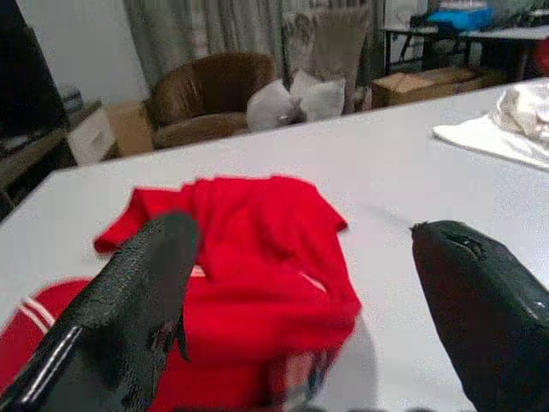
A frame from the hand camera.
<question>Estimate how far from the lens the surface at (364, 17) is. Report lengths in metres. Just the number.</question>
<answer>1.227</answer>
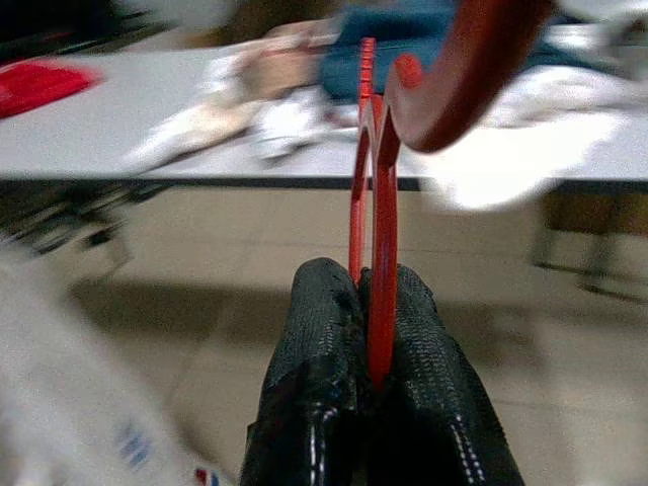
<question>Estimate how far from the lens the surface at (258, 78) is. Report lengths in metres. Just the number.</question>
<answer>0.483</answer>
